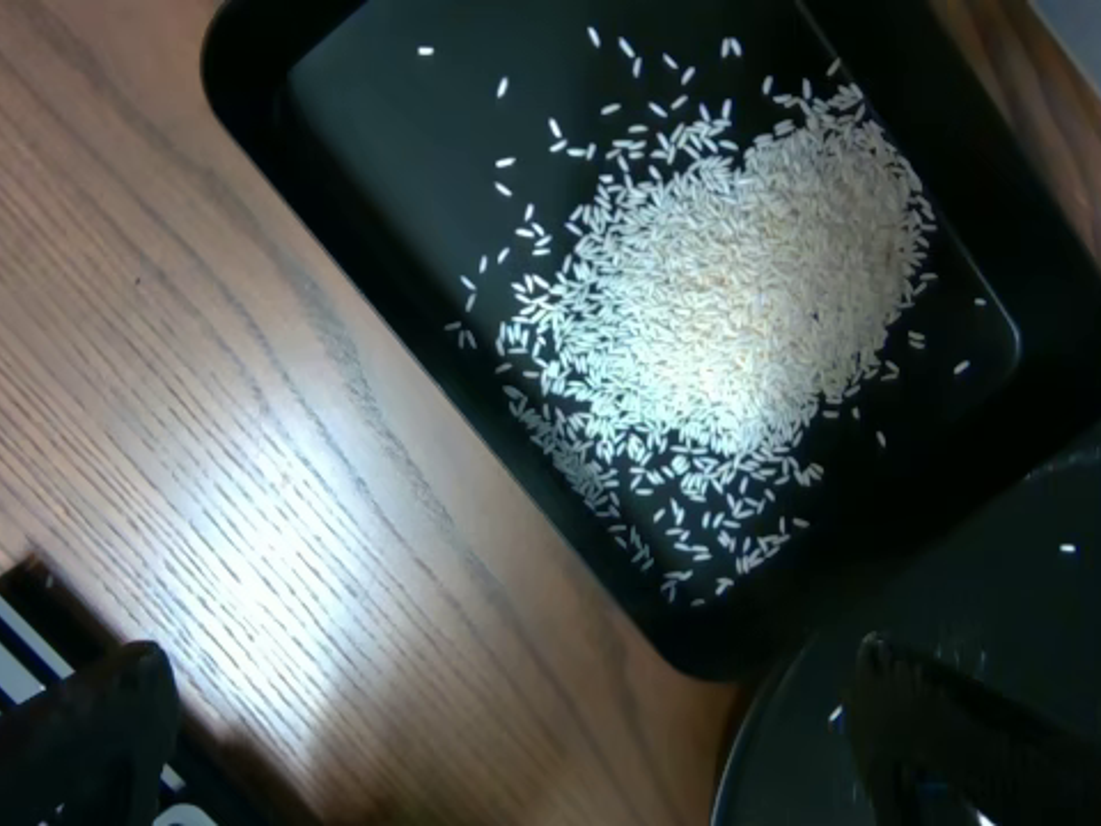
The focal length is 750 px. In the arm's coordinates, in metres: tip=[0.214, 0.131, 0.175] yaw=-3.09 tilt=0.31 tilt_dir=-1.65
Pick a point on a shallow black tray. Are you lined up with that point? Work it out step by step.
Shallow black tray: at (377, 127)
Going straight down, the gripper lands at: (489, 433)
Offset right in the picture ≈ -0.040 m
Offset up in the picture ≈ 0.106 m
Picture right, in the arm's axes = (cos(yaw), sin(yaw)) = (cos(-3.09), sin(-3.09)) = (-0.999, -0.052)
Picture up, in the arm's axes = (-sin(yaw), cos(yaw)) = (0.052, -0.999)
Move = offset right × picture right + offset up × picture up = -0.040 × (-0.999, -0.052) + 0.106 × (0.052, -0.999) = (0.045, -0.104) m
Goal = tip + move = (0.214, 0.131) + (0.045, -0.104) = (0.259, 0.027) m
Length of the move = √(0.045² + (-0.104)²) = 0.113 m
Lined up (within 0.02 m)? 0.113 ≥ 0.02, so no
